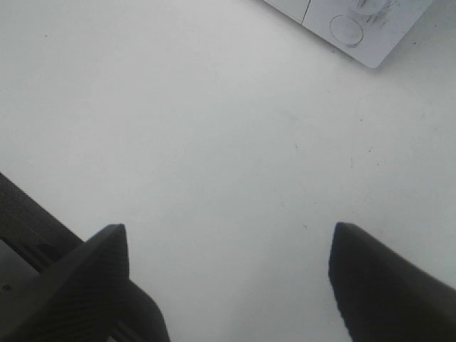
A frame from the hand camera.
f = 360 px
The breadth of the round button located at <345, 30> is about 35 millimeters.
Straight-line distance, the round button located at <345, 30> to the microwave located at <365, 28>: 21 millimeters.
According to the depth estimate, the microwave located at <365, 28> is 342 millimeters from the camera.
